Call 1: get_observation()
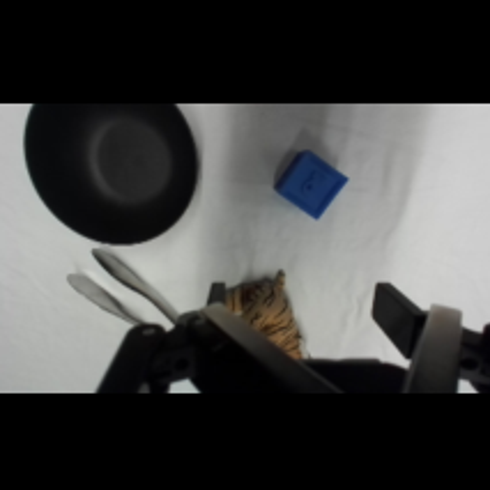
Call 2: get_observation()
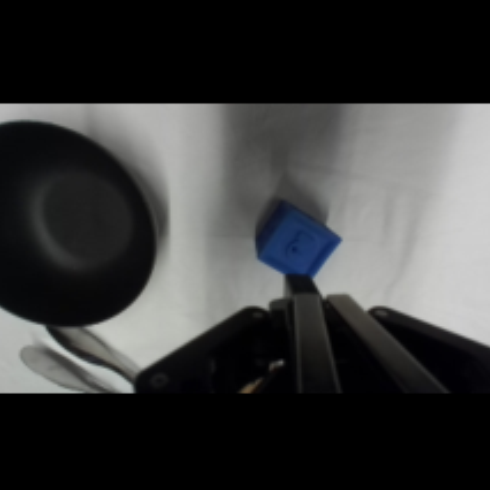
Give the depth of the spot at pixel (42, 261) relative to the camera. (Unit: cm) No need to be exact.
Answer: 29
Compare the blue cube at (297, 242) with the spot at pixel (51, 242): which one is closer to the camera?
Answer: blue cube at (297, 242)
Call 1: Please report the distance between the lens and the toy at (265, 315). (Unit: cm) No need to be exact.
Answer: 38
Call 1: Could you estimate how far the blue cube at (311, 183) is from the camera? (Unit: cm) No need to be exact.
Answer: 31
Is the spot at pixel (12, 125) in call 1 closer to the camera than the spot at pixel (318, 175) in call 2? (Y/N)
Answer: N.
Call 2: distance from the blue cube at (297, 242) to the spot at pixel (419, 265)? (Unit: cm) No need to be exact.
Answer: 16
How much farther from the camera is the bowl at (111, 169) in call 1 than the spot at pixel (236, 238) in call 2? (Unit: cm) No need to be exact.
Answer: 5
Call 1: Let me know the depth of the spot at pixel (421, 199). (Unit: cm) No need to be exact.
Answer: 36
